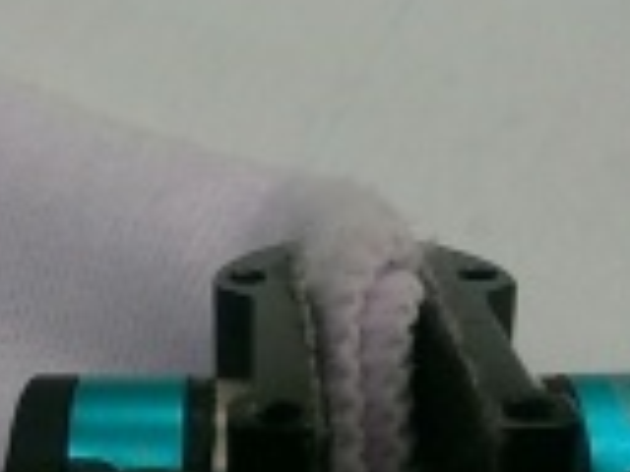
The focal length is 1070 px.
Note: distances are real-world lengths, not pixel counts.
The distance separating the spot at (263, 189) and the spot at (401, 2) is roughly 2 in.
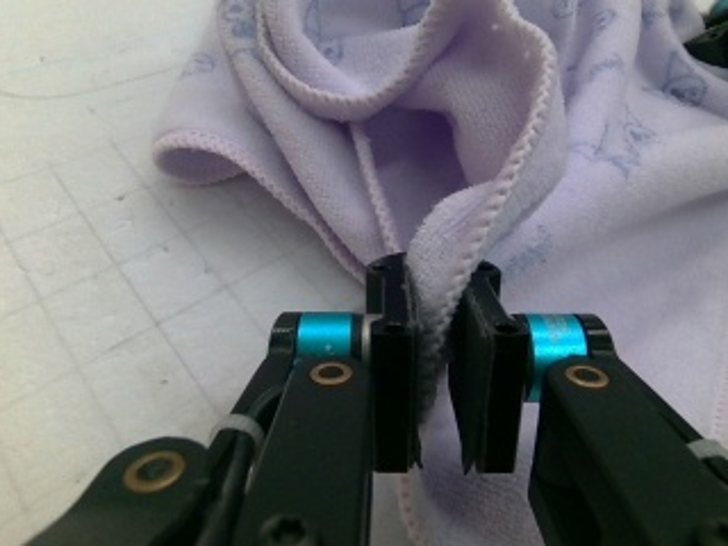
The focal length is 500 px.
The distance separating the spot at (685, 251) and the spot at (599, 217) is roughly 2 in.
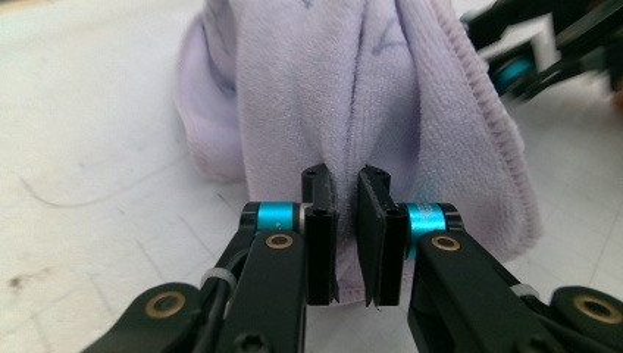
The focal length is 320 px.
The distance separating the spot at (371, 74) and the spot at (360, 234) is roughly 2 in.
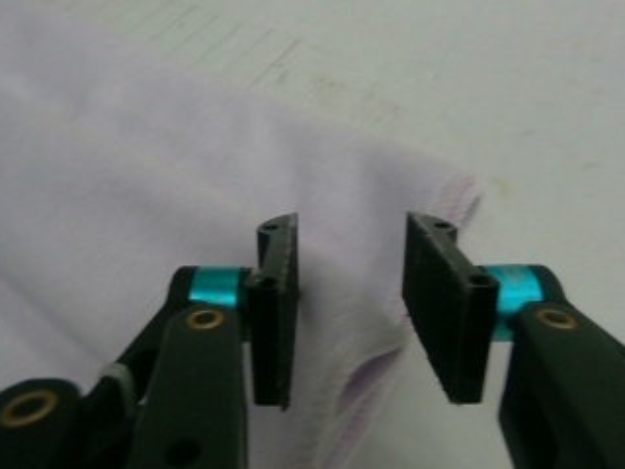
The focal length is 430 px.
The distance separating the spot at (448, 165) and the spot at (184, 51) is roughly 6 in.
